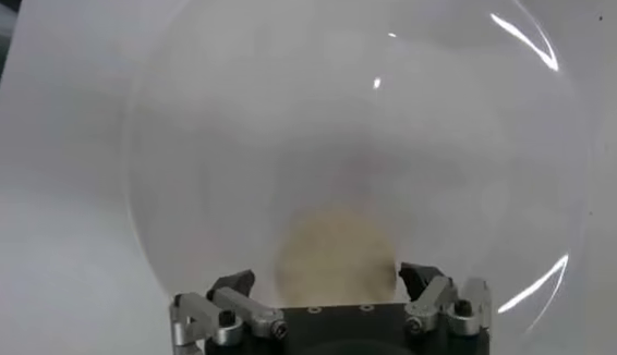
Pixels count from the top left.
I want to know how far point (267, 227) is from the camera. -> Approximately 24.1 cm.
Please tell me the depth of point (220, 160) as seen from the camera. -> Approximately 24.0 cm.
Okay, point (580, 13) versus point (541, 269): which one's closer to the camera? -> Point (541, 269).
distance from camera to point (69, 161)? -> Approximately 23.3 cm.
Q: distance between point (267, 227) and point (220, 160)? -> Approximately 5.4 cm.
is point (113, 146) closer than 10 cm to the camera
Return a boolean. -> False
How far is point (541, 269) from point (580, 13)? -> Approximately 21.4 cm.
